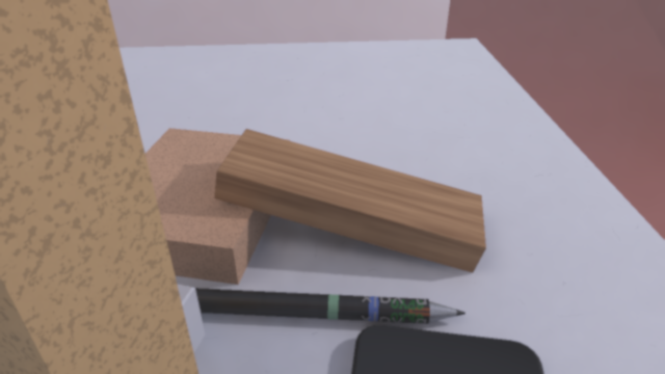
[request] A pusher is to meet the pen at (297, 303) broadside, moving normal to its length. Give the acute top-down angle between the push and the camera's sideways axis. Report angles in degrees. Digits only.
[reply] 87
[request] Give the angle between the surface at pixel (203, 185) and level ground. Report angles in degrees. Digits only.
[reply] 0
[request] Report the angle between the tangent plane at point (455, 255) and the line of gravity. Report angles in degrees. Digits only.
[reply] 0
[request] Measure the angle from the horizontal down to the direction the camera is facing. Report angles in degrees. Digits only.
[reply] 35
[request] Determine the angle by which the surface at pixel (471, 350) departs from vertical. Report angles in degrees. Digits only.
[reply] 90
